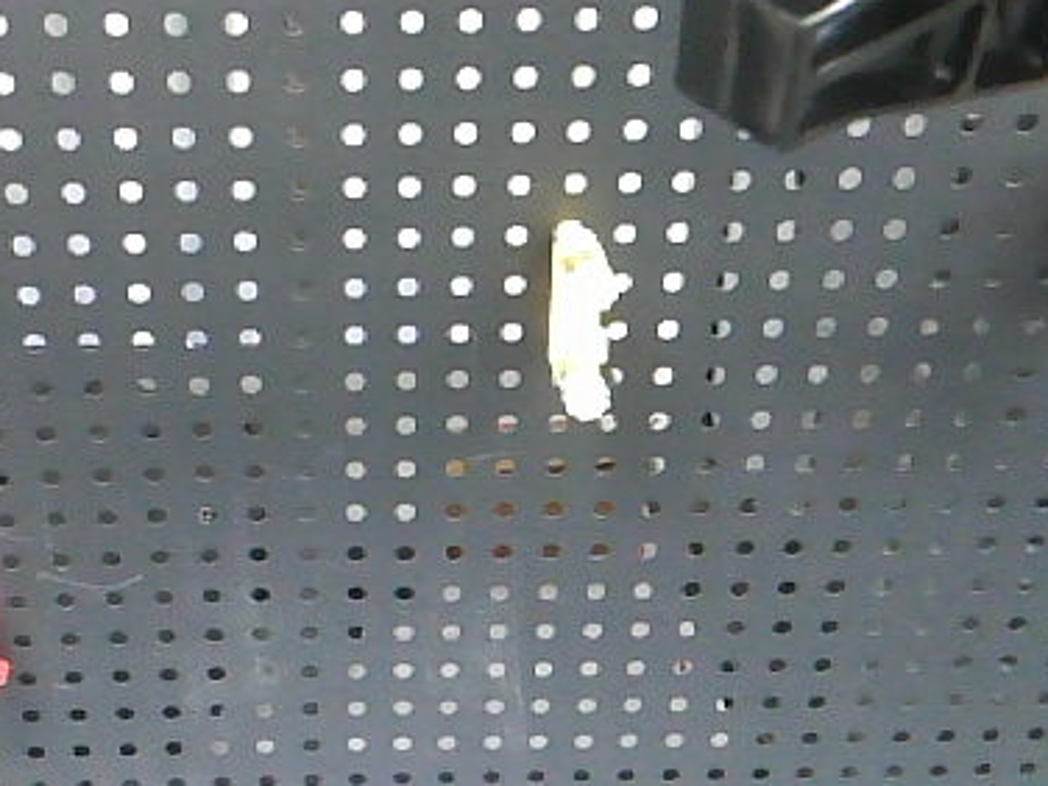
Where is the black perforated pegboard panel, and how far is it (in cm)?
(121, 338), 40.8 cm
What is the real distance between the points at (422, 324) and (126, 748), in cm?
18.9
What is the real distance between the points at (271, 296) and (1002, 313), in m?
0.22
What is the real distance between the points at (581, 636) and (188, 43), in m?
0.23
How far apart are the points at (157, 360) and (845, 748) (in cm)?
28.0
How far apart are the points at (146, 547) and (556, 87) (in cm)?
19.3
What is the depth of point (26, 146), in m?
0.38
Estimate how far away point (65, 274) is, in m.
0.40
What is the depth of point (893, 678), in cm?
47.3
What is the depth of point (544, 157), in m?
0.39
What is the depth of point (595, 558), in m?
0.45
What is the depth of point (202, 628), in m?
0.46
